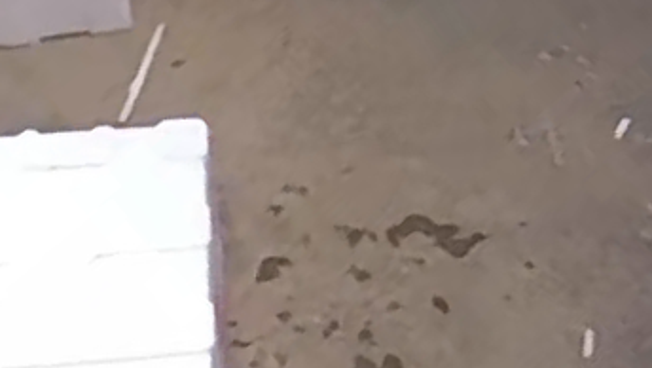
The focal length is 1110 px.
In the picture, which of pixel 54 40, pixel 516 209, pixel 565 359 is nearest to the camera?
pixel 565 359

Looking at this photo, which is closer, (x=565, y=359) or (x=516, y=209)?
(x=565, y=359)

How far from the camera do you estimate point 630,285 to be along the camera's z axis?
173.9 centimetres

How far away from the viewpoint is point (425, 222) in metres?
1.854

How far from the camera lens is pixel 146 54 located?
2.130 meters

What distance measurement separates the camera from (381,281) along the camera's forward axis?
69.27 inches

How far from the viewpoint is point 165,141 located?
5.489ft

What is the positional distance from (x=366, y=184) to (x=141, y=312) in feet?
1.754

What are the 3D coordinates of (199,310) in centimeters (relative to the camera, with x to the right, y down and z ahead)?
(-16.6, 16.7, 148.2)

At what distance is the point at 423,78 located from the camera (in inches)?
86.23

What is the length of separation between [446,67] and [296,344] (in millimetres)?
771

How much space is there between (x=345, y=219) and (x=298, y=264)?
0.442 ft

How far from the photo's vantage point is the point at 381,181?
6.222 feet

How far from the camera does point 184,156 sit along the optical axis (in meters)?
1.663

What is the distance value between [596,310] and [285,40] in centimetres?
83.7

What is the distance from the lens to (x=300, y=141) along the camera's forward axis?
6.207ft

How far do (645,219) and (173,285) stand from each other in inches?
32.31

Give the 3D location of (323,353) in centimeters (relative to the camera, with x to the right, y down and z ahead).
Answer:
(-0.4, 25.7, 167.7)

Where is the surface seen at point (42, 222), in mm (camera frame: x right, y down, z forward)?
(-397, 55, 1583)

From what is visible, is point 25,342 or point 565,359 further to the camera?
point 565,359

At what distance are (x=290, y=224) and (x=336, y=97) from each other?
396 mm

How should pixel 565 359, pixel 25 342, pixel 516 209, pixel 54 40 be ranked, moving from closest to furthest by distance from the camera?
pixel 25 342, pixel 565 359, pixel 516 209, pixel 54 40
